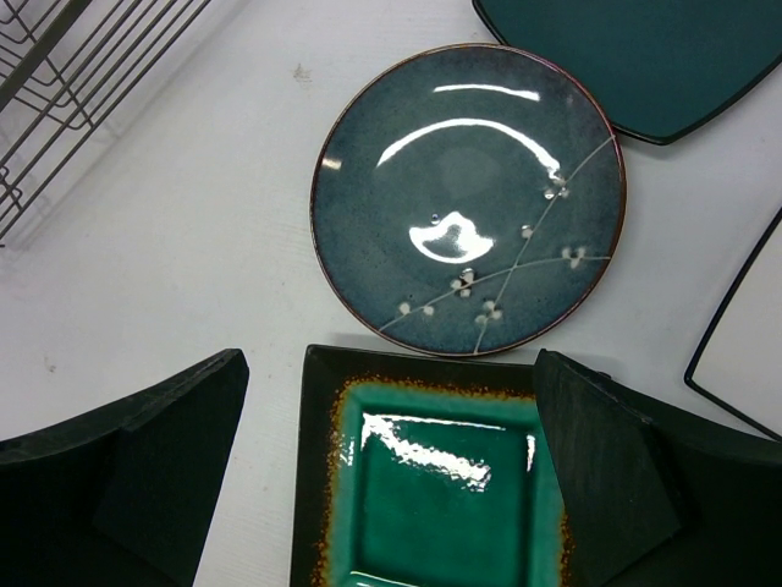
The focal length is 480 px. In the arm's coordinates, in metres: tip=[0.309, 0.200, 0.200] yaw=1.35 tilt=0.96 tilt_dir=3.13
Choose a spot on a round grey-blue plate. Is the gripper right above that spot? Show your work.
Round grey-blue plate: pixel (464, 184)
Where the gripper would land: (466, 341)
Error right in the image ~ 0.000 m
Error up in the image ~ 0.110 m
Image right, in the arm's axes = (cos(yaw), sin(yaw)) = (cos(1.35), sin(1.35)) = (0.219, 0.976)
Image up, in the arm's axes = (-sin(yaw), cos(yaw)) = (-0.976, 0.219)
Move = error right * image right + error up * image up = 0.000 * (0.219, 0.976) + 0.110 * (-0.976, 0.219) = (-0.107, 0.024) m
New position = tip + move = (0.309, 0.200) + (-0.107, 0.024) = (0.202, 0.224) m
Distance to move = sqrt((-0.107)**2 + 0.024**2) = 0.110 m
Lined up (within 0.02 m)? 0.110 >= 0.02, so no
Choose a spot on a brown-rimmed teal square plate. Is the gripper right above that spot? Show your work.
Brown-rimmed teal square plate: pixel (434, 488)
Where the gripper would land: (466, 341)
Error right in the image ~ -0.025 m
Error up in the image ~ -0.101 m
Image right, in the arm's axes = (cos(yaw), sin(yaw)) = (cos(1.35), sin(1.35)) = (0.219, 0.976)
Image up, in the arm's axes = (-sin(yaw), cos(yaw)) = (-0.976, 0.219)
Move = error right * image right + error up * image up = -0.025 * (0.219, 0.976) + (-0.101) * (-0.976, 0.219) = (0.093, -0.047) m
New position = tip + move = (0.309, 0.200) + (0.093, -0.047) = (0.402, 0.153) m
Distance to move = sqrt(0.093**2 + (-0.047)**2) = 0.104 m
Lined up (within 0.02 m)? 0.104 >= 0.02, so no
